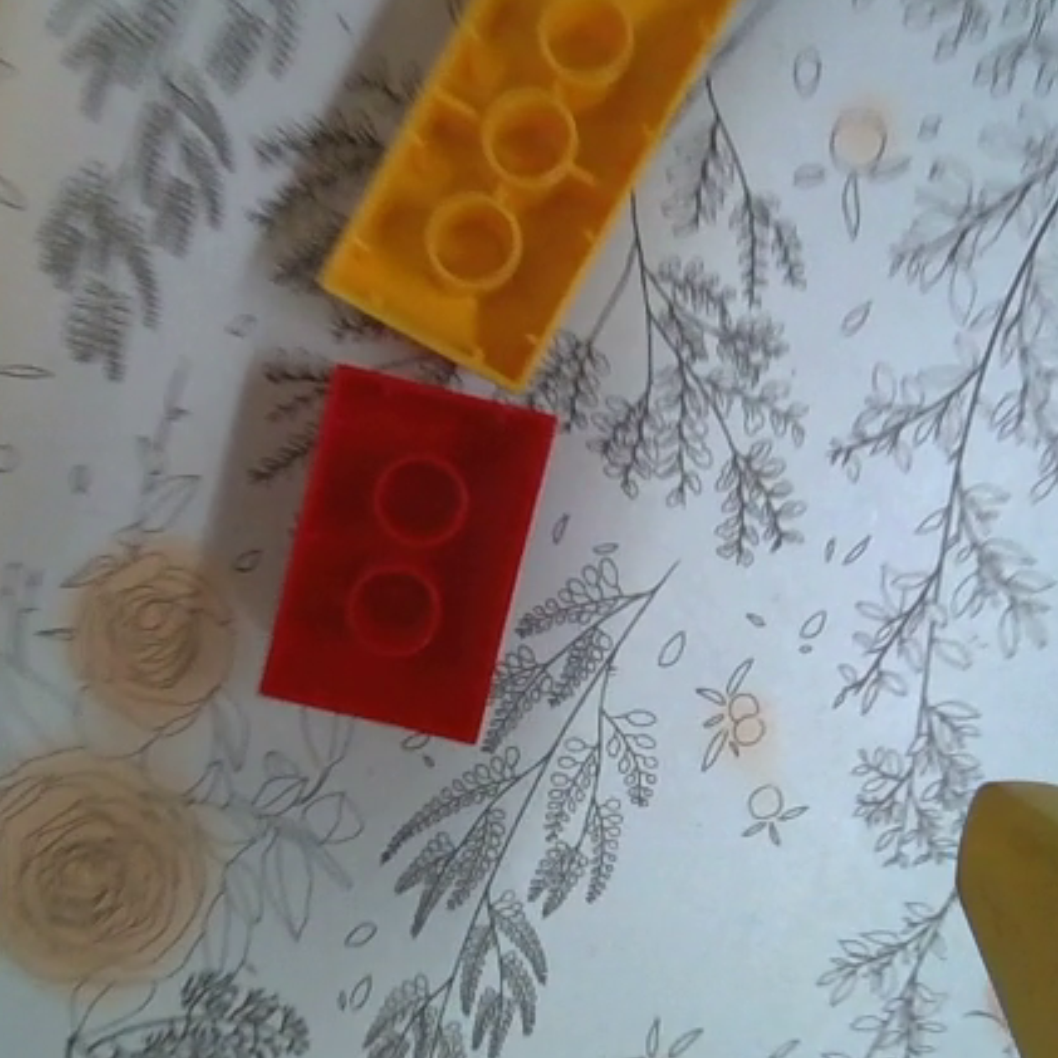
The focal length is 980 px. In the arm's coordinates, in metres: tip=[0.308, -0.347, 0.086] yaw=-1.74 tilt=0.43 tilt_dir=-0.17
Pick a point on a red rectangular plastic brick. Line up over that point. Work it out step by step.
Red rectangular plastic brick: at (425, 473)
Where the gripper would land: (469, 714)
Gap right in the image ~ -0.006 m
Gap up in the image ~ 0.034 m
Image right, in the arm's axes = (cos(yaw), sin(yaw)) = (cos(-1.74), sin(-1.74)) = (-0.168, -0.986)
Image up, in the arm's axes = (-sin(yaw), cos(yaw)) = (0.986, -0.168)
Move = gap right * image right + gap up * image up = -0.006 * (-0.168, -0.986) + 0.034 * (0.986, -0.168) = (0.035, 0.000) m
New position = tip + move = (0.308, -0.347) + (0.035, 0.000) = (0.343, -0.347) m
Length of the move = sqrt(0.035**2 + 0.000**2) = 0.035 m
Already lined up (within 0.02 m)? 0.035 >= 0.02, so no
